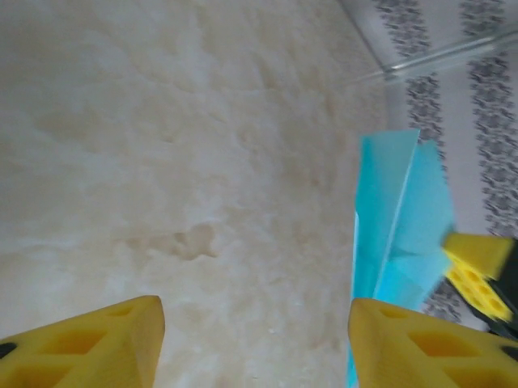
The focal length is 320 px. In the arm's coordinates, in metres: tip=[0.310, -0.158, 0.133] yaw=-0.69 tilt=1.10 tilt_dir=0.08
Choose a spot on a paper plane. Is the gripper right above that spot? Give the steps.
Paper plane: pixel (396, 217)
Where the gripper would land: (65, 291)
Error right in the picture ≈ 0.160 m
Error up in the picture ≈ 0.049 m
Picture right, in the arm's axes = (cos(yaw), sin(yaw)) = (cos(-0.69), sin(-0.69)) = (0.771, -0.637)
Picture up, in the arm's axes = (-sin(yaw), cos(yaw)) = (0.637, 0.771)
Move = error right * picture right + error up * picture up = 0.160 * (0.771, -0.637) + 0.049 * (0.637, 0.771) = (0.155, -0.064) m
Target = tip + move = (0.310, -0.158) + (0.155, -0.064) = (0.465, -0.222) m
Distance to move = sqrt(0.155^2 + (-0.064)^2) = 0.168 m
Lined up (within 0.02 m)? 0.168 >= 0.02, so no
